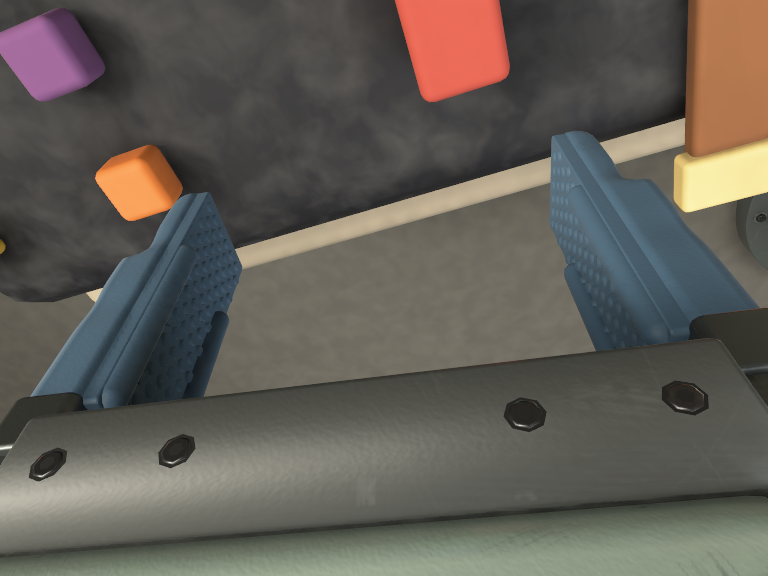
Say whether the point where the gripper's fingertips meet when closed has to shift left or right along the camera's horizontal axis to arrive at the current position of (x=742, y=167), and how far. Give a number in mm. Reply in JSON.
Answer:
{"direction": "right", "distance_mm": 294}

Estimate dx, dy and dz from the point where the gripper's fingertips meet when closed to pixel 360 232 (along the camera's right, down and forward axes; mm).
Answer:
(-30, -48, 524)

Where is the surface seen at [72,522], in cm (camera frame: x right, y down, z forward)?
(-3.6, 2.7, 6.0)

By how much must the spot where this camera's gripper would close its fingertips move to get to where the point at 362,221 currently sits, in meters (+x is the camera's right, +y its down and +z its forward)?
(-0.027, -0.061, 0.509)

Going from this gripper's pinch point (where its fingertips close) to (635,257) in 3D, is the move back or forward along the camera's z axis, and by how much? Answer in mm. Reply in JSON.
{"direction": "back", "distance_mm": 58}

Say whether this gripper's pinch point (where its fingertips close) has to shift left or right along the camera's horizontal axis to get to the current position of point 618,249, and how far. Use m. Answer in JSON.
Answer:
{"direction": "right", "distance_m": 0.044}

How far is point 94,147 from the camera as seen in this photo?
0.45 meters

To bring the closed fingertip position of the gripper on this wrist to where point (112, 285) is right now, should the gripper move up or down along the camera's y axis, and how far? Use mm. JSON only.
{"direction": "down", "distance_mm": 23}

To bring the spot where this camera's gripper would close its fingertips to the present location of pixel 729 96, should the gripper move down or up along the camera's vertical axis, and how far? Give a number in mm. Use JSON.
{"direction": "up", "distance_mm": 123}

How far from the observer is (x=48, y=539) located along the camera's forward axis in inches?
2.34

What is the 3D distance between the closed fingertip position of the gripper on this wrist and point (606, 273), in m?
0.07

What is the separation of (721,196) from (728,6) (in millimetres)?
152

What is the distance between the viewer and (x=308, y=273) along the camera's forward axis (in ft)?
4.16

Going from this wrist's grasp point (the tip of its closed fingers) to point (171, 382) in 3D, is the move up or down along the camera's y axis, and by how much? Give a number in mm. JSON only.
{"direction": "down", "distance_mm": 44}

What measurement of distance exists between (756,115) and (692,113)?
0.05m

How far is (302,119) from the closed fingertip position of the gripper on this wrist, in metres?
0.32

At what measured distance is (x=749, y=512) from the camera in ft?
0.16

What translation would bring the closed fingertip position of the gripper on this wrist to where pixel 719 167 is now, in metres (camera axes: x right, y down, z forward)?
(0.275, -0.075, 0.277)

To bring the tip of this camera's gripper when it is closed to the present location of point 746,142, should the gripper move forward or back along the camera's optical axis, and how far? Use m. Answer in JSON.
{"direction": "forward", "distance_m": 0.271}

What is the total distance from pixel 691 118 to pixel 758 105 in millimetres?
46
